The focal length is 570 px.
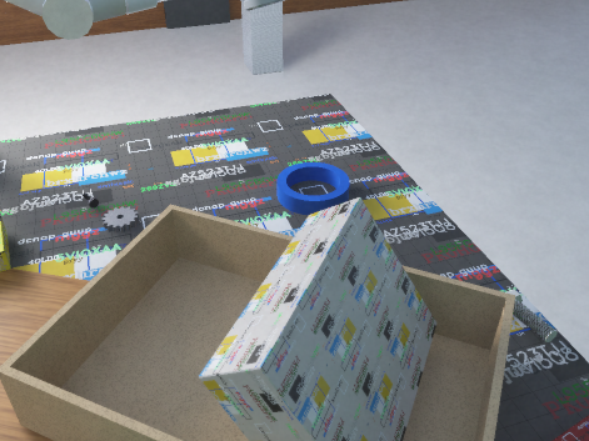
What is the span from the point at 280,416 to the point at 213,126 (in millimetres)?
681

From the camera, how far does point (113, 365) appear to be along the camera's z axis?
1.826 feet

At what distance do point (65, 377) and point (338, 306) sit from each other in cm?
28.3

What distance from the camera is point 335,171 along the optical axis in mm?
813

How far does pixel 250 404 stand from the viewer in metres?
0.384

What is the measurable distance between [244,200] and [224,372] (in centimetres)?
43.9

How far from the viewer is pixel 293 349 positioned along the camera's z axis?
38.6 cm

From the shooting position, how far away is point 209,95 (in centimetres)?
255.4

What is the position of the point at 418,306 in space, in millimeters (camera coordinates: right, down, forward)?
(116, 81, 540)

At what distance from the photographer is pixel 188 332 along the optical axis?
592mm

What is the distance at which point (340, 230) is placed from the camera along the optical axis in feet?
1.548

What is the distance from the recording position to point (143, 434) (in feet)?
1.367

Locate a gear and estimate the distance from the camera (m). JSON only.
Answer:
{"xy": [120, 219], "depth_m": 0.742}

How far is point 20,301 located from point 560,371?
1.878ft

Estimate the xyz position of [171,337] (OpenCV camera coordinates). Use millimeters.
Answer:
(-127, 121, 586)
